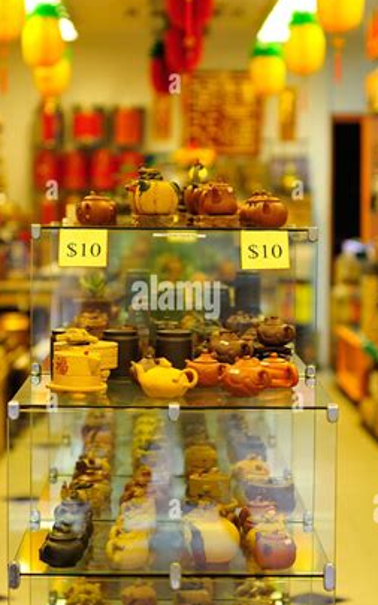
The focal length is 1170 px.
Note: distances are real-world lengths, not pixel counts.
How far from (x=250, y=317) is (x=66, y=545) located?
883mm

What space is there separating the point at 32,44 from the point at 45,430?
321 cm

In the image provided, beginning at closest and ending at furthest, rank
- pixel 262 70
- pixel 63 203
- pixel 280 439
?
pixel 280 439 → pixel 262 70 → pixel 63 203

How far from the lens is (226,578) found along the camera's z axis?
2992 mm

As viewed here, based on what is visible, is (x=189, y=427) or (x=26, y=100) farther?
(x=26, y=100)

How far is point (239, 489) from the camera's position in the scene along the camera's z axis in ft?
10.3

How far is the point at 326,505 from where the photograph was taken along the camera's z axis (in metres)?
3.19

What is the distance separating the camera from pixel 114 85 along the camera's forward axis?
11.8 metres

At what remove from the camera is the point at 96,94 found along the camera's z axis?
38.6 ft

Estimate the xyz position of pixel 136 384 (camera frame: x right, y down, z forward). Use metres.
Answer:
(-0.13, 0.21, 2.98)

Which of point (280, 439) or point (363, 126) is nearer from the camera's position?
point (280, 439)

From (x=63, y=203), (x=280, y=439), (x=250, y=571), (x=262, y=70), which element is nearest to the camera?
(x=250, y=571)

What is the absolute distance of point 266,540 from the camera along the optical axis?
2876 millimetres

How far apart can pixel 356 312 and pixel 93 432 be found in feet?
25.0

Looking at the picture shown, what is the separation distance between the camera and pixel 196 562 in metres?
2.90

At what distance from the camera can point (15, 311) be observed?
32.1ft

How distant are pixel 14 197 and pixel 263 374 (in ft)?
30.0

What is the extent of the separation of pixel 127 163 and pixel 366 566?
6612mm

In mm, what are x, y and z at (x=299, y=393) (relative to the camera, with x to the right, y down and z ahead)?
(273, 225, 2889)

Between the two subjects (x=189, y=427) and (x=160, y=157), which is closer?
(x=189, y=427)

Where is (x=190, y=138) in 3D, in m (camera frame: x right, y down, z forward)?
(0.01, -1.64, 11.75)

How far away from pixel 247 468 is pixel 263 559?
0.38m

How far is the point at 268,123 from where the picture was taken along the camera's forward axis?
1188cm
